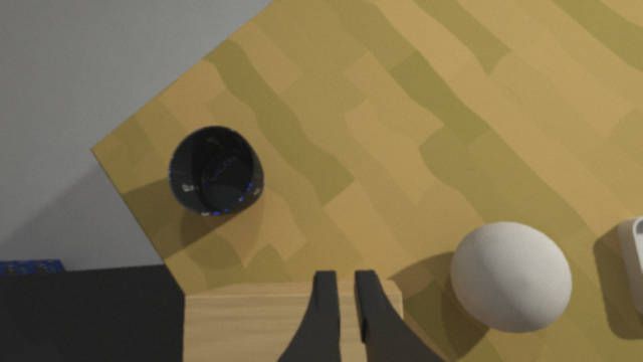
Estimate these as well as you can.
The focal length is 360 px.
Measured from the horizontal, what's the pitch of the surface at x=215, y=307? Around 0 deg
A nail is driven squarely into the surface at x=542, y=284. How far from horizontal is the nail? Around 80 deg
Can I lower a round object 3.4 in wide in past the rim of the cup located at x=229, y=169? No
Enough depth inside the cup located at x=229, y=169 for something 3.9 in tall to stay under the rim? No
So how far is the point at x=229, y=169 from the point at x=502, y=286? Around 8.3 in
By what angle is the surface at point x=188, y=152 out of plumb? Around 6 deg
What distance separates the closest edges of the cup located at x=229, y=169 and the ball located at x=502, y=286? Around 5.5 in
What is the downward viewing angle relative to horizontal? Around 77 deg
